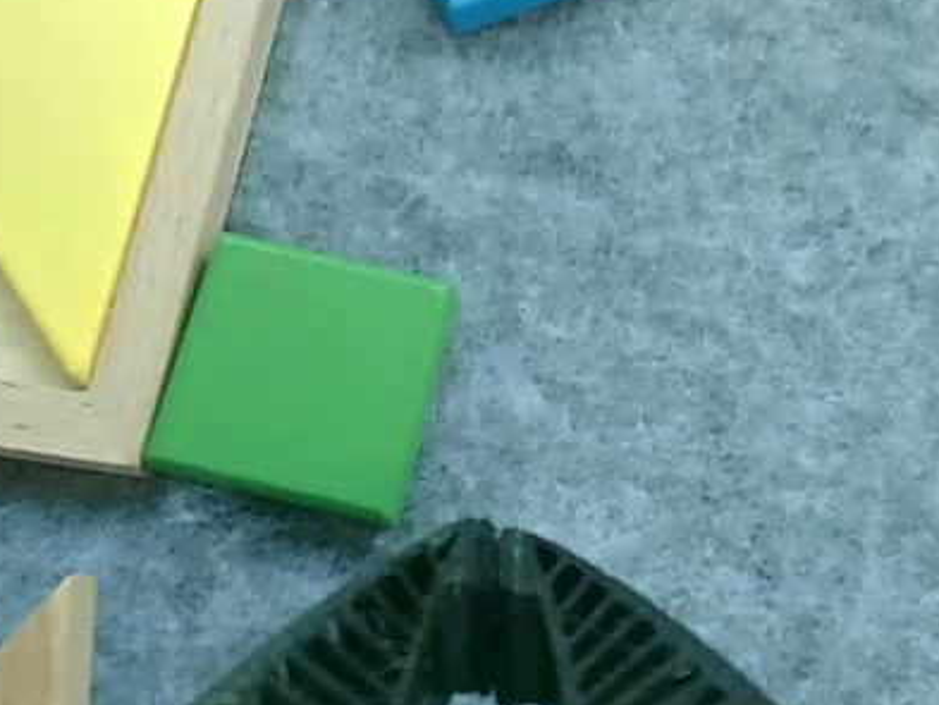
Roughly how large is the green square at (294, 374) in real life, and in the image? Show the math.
Real size ≈ 3.6 cm
Endpoints: (178, 347), (432, 407)
Apparent size = sqrt((432 - 178)^2 + (407 - 347)^2) = 261 px
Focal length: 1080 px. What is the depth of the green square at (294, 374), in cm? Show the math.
Distance from the camera = focal length * real size / apparent size = 1080 * 3.6 / 261 = 14.9 cm
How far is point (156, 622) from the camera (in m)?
0.148
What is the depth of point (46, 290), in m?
0.152
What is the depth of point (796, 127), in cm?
17.7
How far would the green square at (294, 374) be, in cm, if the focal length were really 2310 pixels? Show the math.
Distance from the camera = focal length * real size / apparent size = 2310 * 3.6 / 261 = 31.9 cm
